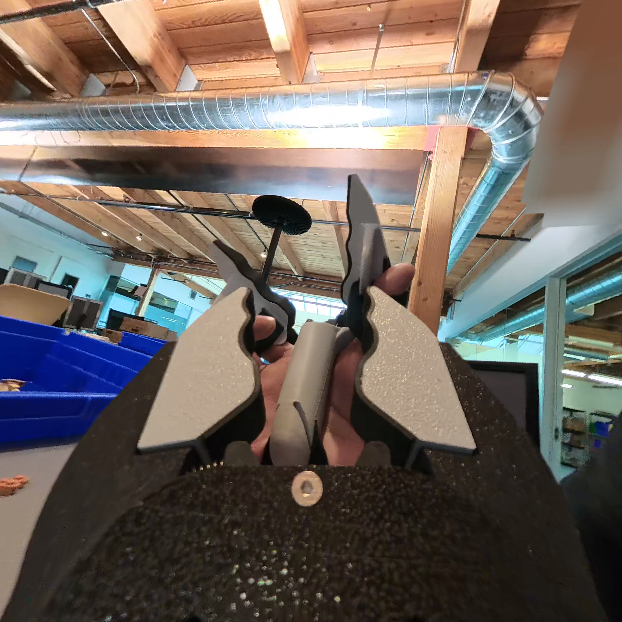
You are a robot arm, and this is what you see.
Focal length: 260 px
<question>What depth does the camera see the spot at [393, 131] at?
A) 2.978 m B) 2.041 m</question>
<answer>B)</answer>
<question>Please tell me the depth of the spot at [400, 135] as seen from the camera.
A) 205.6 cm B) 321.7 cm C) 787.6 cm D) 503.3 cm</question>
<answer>A)</answer>
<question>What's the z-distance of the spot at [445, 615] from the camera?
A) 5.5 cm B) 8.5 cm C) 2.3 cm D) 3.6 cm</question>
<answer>D)</answer>
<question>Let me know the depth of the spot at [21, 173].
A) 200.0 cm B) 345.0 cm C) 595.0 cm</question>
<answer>B)</answer>
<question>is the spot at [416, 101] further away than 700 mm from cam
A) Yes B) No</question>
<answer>A)</answer>
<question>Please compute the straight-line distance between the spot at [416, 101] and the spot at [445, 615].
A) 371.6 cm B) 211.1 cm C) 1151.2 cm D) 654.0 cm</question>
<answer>B)</answer>
